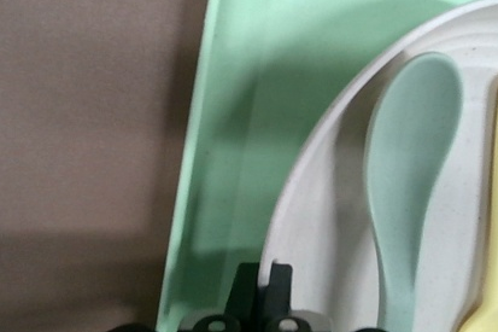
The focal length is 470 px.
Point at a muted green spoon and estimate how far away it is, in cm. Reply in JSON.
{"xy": [414, 122], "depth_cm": 15.2}
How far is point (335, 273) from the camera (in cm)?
16.8
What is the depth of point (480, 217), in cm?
19.1
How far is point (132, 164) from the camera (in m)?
0.16
